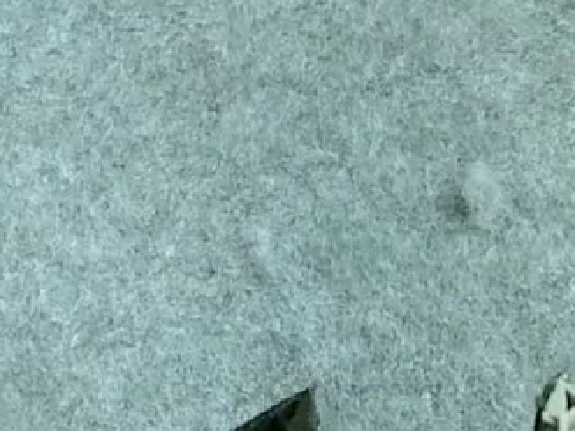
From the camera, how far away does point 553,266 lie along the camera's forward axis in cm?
21.6

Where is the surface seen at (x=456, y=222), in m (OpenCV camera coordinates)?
(0.049, 0.002, 0.227)

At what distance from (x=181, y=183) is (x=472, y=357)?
0.104 meters

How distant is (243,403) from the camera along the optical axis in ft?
0.725

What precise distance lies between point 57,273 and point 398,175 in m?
0.108

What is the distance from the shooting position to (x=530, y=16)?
0.247m

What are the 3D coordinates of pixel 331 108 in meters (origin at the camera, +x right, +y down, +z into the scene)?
(0.014, -0.033, 0.250)

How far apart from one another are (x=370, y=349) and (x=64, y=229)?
104 mm

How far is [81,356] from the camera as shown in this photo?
0.237 m

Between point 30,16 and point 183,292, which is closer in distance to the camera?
point 183,292

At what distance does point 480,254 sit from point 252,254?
0.067 m

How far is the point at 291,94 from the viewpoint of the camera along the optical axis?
0.837ft

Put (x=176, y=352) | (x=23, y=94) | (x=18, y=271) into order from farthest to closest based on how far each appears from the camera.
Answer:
1. (x=23, y=94)
2. (x=18, y=271)
3. (x=176, y=352)

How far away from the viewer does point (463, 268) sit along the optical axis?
22.2 centimetres

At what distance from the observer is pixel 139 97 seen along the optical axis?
266 millimetres

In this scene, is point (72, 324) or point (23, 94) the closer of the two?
point (72, 324)

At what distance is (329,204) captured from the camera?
23.8 centimetres

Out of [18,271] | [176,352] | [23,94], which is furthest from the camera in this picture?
[23,94]

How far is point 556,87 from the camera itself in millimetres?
236

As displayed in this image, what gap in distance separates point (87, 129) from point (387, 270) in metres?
0.109

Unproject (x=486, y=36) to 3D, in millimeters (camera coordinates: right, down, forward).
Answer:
(61, -55, 248)

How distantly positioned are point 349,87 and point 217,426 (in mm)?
111
